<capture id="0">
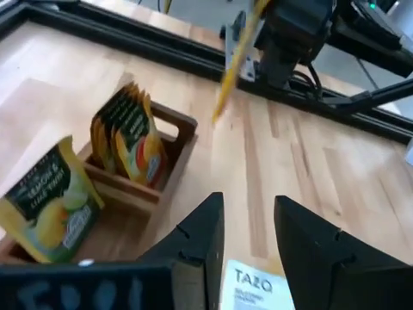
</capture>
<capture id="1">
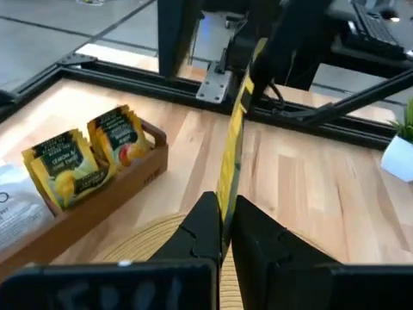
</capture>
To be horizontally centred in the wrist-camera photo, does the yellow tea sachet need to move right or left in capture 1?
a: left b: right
b
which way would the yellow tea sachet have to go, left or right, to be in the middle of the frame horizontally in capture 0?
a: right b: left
a
